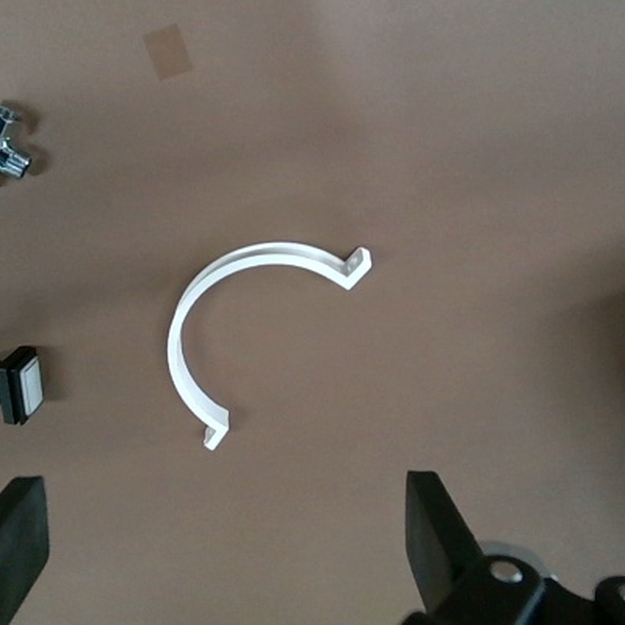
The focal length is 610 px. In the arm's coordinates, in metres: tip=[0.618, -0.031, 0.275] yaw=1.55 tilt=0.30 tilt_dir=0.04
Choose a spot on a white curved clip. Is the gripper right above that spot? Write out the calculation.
White curved clip: pixel (348, 271)
Going straight down, the gripper lands at: (243, 193)
Error right in the picture: about 0.074 m
Error up in the picture: about -0.057 m
Picture right, in the arm's axes = (cos(yaw), sin(yaw)) = (cos(1.55), sin(1.55)) = (0.021, 1.000)
Picture up, in the arm's axes = (-sin(yaw), cos(yaw)) = (-1.000, 0.021)
Move = error right * picture right + error up * picture up = 0.074 * (0.021, 1.000) + (-0.057) * (-1.000, 0.021) = (0.059, 0.073) m
Target = tip + move = (0.618, -0.031) + (0.059, 0.073) = (0.677, 0.042) m
Length of the move = sqrt(0.059^2 + 0.073^2) = 0.094 m
Lined up (within 0.02 m)? 0.094 >= 0.02, so no
